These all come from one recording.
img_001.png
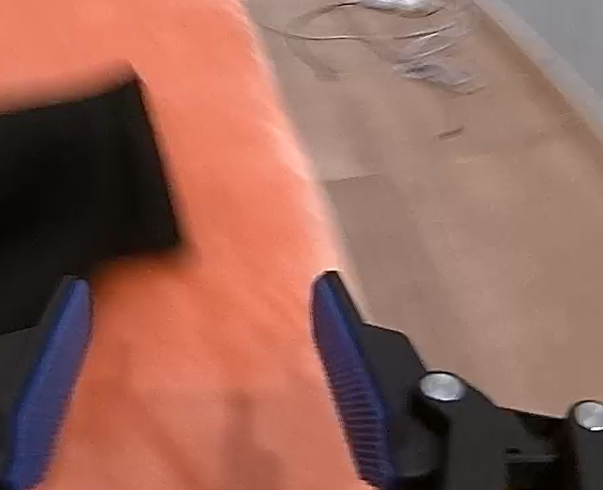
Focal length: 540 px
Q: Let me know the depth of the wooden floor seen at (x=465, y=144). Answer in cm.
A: About 99.7 cm.
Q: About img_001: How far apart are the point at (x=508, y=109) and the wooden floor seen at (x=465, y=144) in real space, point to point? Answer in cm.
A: About 16.8 cm.
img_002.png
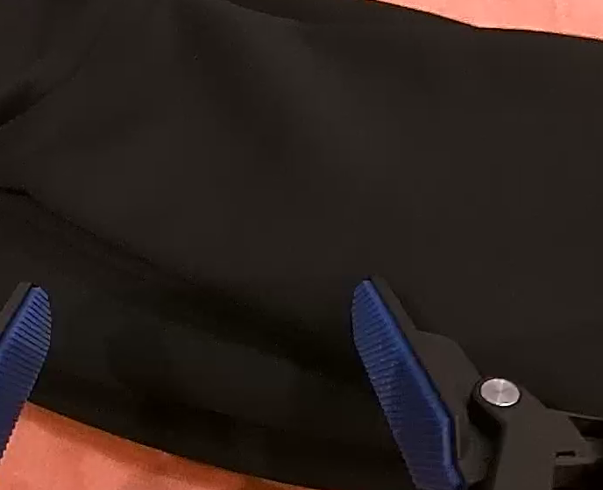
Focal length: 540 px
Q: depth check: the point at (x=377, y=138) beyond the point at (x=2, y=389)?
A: Yes.
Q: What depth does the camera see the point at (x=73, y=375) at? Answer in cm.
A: About 15.5 cm.
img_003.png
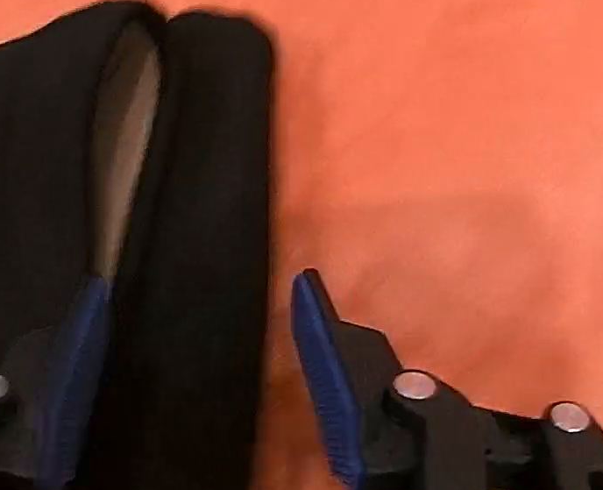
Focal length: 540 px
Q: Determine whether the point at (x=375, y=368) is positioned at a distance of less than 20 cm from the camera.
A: Yes.
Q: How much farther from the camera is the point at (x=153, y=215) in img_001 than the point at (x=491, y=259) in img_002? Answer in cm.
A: 5.3 cm.
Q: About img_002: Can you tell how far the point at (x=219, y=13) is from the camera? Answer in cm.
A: About 21.5 cm.
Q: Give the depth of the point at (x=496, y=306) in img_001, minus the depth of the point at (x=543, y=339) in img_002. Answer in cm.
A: 63.5 cm.
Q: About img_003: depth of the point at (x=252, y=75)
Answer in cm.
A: About 17.5 cm.
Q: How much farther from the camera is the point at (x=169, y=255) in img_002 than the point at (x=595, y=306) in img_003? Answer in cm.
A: 4.0 cm.
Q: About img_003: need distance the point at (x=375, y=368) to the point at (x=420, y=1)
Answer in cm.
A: About 13.1 cm.
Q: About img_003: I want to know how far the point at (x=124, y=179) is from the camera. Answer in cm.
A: About 15.9 cm.
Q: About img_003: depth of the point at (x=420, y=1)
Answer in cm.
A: About 17.1 cm.
